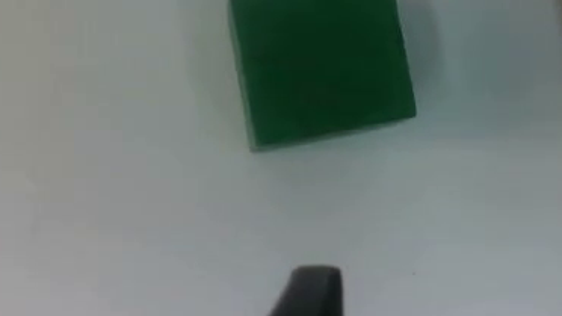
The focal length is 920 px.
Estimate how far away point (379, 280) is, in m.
0.313
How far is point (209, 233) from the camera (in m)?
0.306
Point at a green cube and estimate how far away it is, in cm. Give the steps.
Position in the image: (319, 41)
Opposite edges: (237, 69), (402, 38)
Size in pixels = √((402 - 237)² + (69 - 38)²) = 168 px
Real size ≈ 4.9 cm
Depth = focal length · real size / size in pixels = 920 · 4.9 / 168 = 26.8 cm
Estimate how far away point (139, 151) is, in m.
0.306
